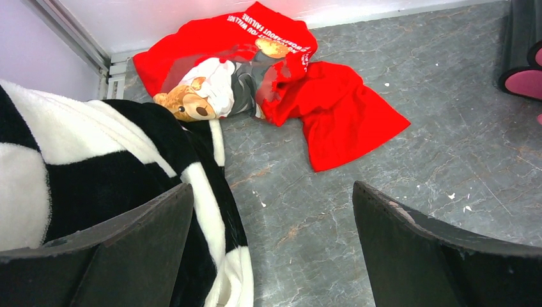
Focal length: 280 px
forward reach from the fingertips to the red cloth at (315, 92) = 257 mm
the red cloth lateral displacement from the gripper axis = right: 64 mm
